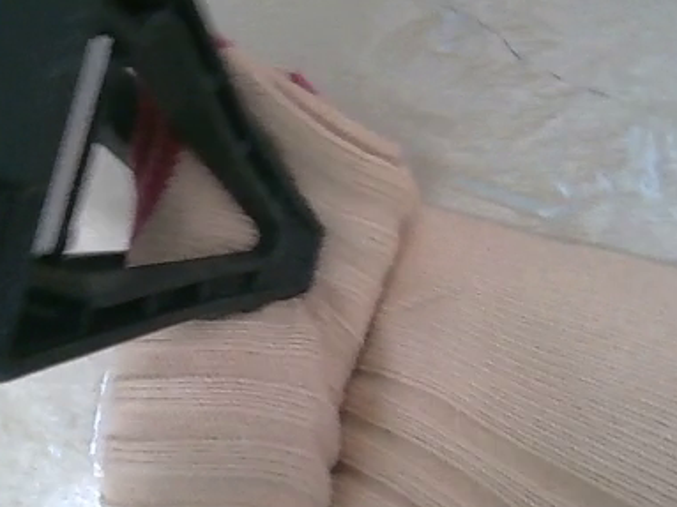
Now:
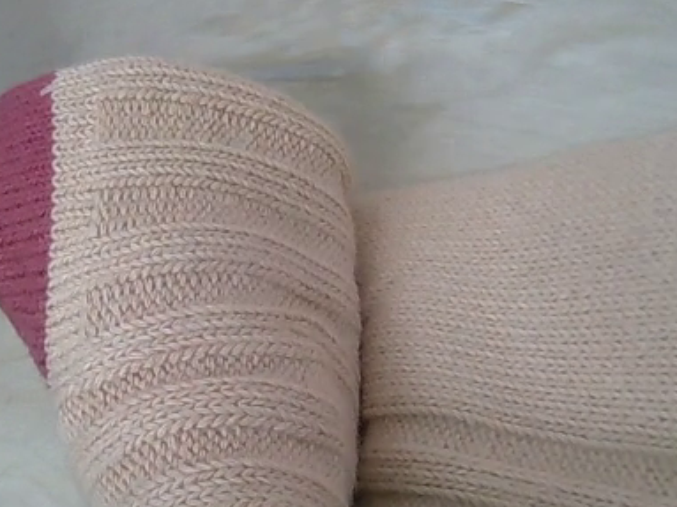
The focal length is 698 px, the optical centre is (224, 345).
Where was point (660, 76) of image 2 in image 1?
out of view
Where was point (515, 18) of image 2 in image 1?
out of view
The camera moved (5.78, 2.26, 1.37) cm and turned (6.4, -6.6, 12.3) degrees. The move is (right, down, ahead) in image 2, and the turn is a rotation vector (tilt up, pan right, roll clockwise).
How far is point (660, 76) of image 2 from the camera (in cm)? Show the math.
Match in image 1: out of view, so can't triangulate
Depth: about 9.8 cm
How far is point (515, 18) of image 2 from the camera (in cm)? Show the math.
Match in image 1: out of view, so can't triangulate
Depth: about 11.1 cm
